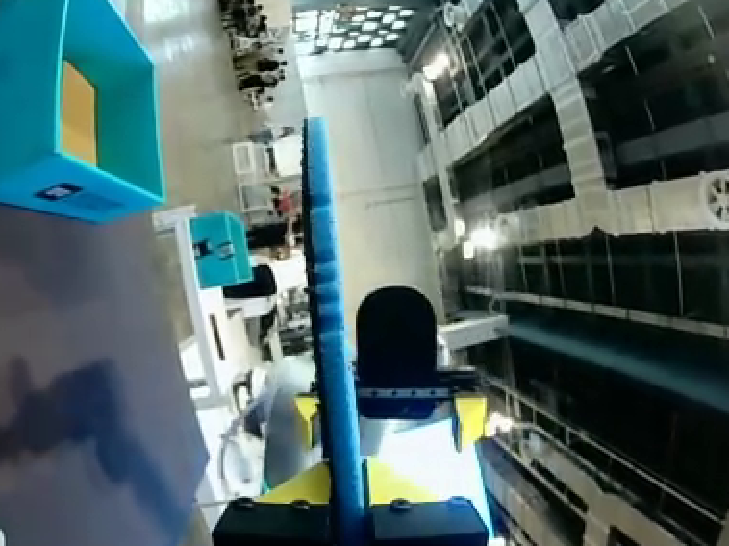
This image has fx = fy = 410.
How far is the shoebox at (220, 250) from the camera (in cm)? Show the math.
Actual size ≈ 28.0 cm
Endpoints: (215, 214), (226, 285)
Size in pixels = √((226 - 215)² + (285 - 214)²) = 72 px
Depth = focal length · actual size / size in pixels = 410 · 28.0 / 72 = 159.4 cm
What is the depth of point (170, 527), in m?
0.651
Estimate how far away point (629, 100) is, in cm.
450.0
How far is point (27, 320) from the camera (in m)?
0.391
